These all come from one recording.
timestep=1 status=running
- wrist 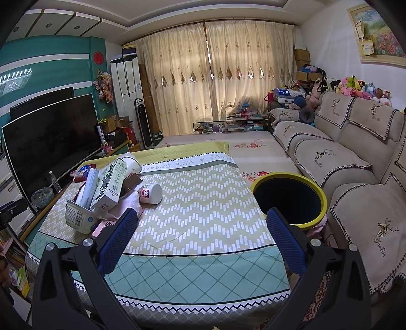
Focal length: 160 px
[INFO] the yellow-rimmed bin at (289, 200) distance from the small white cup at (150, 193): 0.44 m
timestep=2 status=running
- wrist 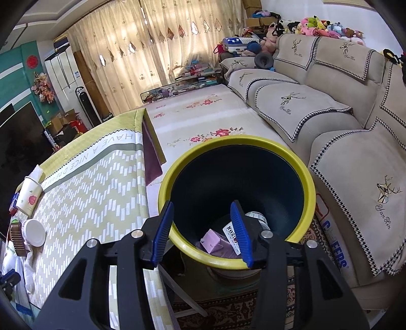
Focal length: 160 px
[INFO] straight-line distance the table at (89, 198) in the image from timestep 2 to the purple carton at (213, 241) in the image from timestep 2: 0.24 m
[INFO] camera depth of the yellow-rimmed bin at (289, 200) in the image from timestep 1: 0.47 m
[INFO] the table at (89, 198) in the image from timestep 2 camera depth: 0.19 m
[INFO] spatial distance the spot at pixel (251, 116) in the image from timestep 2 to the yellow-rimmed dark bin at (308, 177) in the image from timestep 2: 1.20 m
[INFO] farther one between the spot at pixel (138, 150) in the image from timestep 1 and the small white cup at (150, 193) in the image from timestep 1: the spot at pixel (138, 150) in the image from timestep 1
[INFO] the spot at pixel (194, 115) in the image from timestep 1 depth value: 2.96 m
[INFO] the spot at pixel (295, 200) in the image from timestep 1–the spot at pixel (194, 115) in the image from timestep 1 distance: 2.78 m
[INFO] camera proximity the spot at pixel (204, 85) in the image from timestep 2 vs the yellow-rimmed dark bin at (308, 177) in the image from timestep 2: the yellow-rimmed dark bin at (308, 177) in the image from timestep 2
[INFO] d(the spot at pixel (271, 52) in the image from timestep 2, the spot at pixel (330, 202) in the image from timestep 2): 1.93 m
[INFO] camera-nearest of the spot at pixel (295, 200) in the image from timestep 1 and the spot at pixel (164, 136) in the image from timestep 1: the spot at pixel (295, 200) in the image from timestep 1
